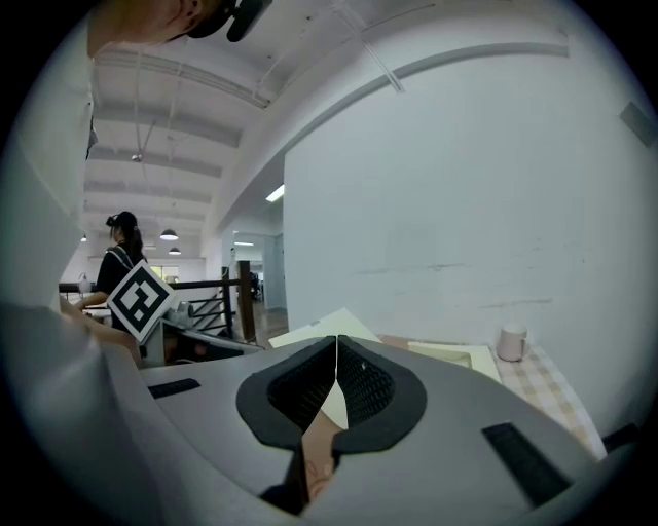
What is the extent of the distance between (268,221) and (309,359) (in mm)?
5071

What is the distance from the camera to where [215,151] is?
7.984 feet

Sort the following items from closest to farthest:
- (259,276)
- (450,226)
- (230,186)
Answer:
(450,226), (230,186), (259,276)

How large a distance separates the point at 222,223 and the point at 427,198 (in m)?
3.567

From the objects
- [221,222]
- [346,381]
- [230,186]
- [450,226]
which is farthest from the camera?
[221,222]

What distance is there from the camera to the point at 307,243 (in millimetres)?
969

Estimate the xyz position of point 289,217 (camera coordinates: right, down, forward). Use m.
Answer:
(-0.340, -0.328, 1.120)

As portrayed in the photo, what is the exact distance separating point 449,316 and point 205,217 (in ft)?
21.337

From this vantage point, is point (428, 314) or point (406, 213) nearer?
point (428, 314)

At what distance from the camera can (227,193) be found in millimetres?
2451

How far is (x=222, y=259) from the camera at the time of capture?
3723mm

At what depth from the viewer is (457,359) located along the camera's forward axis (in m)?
0.327

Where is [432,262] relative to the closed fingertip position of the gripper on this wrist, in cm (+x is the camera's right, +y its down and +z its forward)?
(36.8, -4.7, 41.6)

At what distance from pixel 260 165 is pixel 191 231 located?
16.106 feet

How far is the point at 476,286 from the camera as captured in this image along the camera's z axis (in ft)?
1.373

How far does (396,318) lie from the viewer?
603 millimetres

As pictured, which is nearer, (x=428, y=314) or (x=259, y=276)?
(x=428, y=314)

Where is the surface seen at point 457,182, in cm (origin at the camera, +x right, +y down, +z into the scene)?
(45.3, -29.2, 45.3)

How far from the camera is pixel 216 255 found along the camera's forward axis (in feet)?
12.659

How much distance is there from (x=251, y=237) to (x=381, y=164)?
15.452ft

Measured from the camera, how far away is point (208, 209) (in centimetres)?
403.5

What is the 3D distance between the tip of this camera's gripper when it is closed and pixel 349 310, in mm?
687

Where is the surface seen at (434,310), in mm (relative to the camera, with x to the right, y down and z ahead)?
(371, 186, 509)

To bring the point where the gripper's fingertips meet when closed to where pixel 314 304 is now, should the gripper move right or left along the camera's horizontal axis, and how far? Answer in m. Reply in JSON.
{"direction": "left", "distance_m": 0.119}

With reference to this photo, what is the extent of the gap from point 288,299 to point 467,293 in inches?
41.65

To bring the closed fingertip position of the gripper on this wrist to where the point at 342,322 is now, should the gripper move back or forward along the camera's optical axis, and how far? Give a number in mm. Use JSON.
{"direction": "forward", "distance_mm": 396}

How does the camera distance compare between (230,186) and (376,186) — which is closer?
(376,186)
